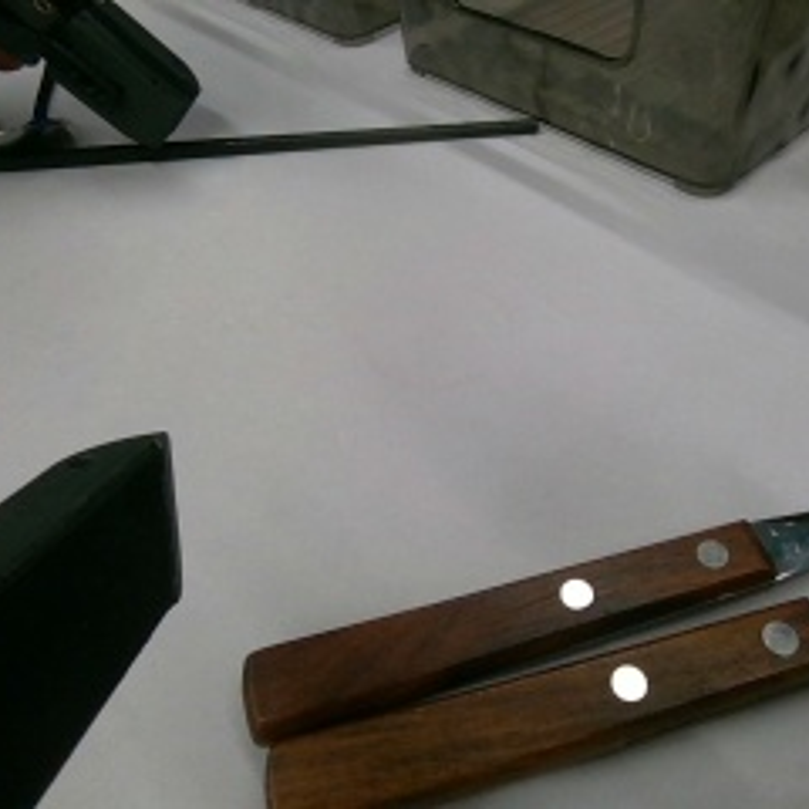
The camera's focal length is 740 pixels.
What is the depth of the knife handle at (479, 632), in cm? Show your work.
Real size ≈ 9.5 cm
Edge pixels: (248, 701), (759, 550)
Size in the image = √((759 - 248)² + (701 - 550)²) = 533 px
Depth = focal length × real size / size in the image = 740 × 9.5 / 533 = 13.2 cm
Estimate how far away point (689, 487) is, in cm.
15.5
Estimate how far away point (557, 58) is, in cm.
23.0
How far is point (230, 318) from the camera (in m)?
0.205
